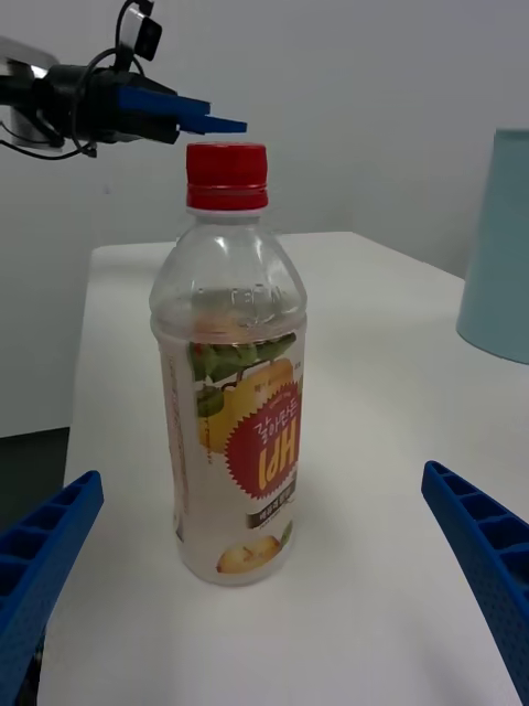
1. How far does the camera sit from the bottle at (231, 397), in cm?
Roughly 17.5 cm from the viewpoint.
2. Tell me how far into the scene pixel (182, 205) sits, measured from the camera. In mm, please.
That's 1374 mm.
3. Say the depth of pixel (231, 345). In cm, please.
It's roughly 16.4 cm from the lens.
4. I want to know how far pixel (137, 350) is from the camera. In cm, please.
Depth: 46.7 cm.
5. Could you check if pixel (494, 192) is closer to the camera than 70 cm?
Yes.
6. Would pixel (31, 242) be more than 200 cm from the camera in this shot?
No.
